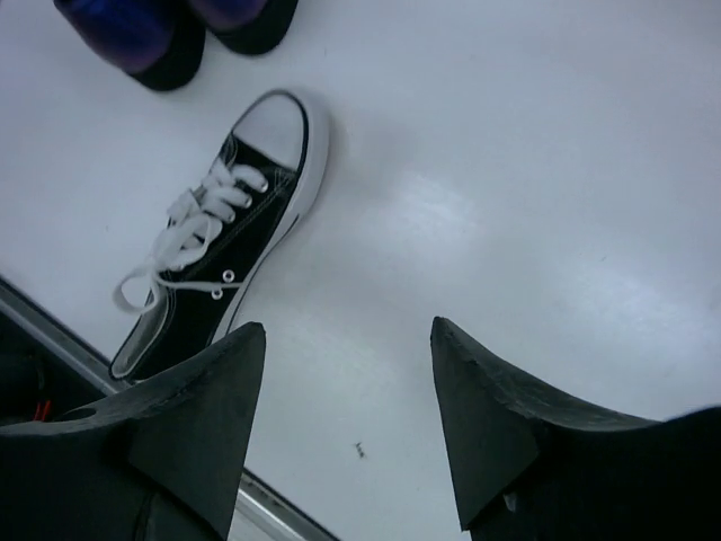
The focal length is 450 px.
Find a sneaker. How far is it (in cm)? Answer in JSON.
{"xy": [261, 185], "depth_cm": 32.3}
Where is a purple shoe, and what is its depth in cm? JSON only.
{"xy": [151, 38], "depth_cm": 35.1}
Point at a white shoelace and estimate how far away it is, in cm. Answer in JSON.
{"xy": [201, 211], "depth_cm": 31.6}
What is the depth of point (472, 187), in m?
0.331
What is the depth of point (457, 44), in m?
0.337
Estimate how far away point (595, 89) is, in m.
0.309
